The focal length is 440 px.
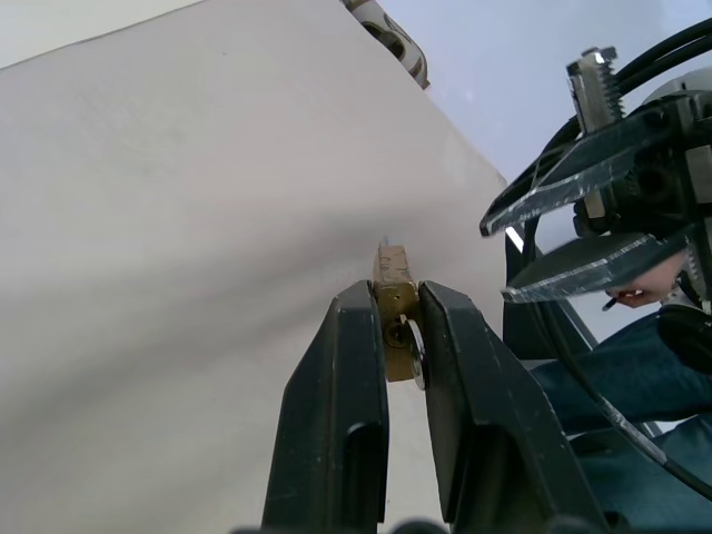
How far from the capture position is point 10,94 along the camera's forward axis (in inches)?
7.94

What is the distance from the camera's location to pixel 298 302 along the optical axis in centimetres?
25.7

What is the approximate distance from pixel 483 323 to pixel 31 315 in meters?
0.170

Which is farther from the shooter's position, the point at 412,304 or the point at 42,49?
the point at 42,49

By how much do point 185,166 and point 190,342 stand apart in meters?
0.107

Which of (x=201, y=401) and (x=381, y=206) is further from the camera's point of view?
(x=381, y=206)

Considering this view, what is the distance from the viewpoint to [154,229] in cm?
21.8

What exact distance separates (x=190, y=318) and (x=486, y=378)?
17.2cm

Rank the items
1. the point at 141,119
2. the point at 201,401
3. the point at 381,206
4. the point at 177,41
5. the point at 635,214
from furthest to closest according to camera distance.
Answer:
the point at 381,206, the point at 177,41, the point at 141,119, the point at 201,401, the point at 635,214

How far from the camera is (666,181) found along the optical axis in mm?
139

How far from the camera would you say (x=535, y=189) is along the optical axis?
0.126m

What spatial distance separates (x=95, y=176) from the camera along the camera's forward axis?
0.691ft

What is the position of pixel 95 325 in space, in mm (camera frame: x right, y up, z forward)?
(-107, -23, 178)

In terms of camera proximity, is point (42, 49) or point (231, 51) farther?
point (231, 51)

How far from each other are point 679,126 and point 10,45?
0.291m

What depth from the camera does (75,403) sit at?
0.160 meters

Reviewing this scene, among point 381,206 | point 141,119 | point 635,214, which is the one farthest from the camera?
point 381,206

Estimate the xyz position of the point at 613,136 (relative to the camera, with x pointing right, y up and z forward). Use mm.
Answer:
(80, 41, 134)

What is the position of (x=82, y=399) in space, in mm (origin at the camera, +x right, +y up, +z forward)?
(-102, -49, 162)

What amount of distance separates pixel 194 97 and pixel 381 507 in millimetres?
286

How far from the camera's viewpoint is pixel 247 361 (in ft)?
0.707

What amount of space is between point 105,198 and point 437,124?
1.447 feet

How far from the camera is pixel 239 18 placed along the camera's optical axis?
368 millimetres
